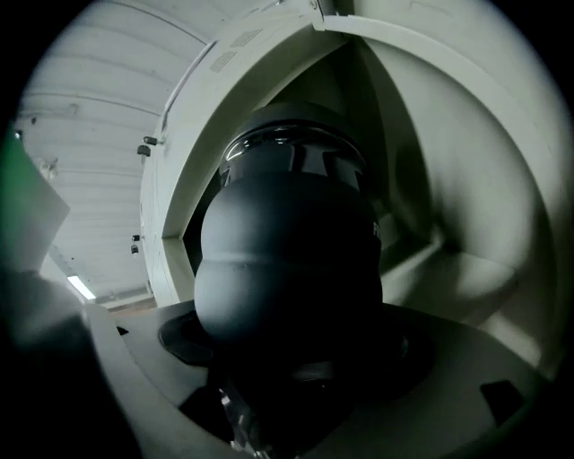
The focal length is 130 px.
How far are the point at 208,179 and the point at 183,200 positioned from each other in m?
0.04

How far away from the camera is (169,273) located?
12.3cm

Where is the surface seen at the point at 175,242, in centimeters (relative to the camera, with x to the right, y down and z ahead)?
(-14.4, 1.6, 14.2)

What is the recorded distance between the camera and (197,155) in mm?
89

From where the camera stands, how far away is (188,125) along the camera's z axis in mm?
97

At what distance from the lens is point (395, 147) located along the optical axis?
0.411ft

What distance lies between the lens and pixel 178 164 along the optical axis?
103 millimetres

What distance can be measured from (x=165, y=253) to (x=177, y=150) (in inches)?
4.72

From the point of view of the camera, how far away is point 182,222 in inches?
5.22

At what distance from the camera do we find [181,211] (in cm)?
12.2

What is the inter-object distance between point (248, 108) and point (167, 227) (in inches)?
5.97

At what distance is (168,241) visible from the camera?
13.7 cm

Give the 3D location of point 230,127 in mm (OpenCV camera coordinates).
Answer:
(-44, -76, 83)

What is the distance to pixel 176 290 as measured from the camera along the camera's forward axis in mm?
117

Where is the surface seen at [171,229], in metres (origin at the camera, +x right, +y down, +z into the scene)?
(-0.141, 0.000, 0.133)
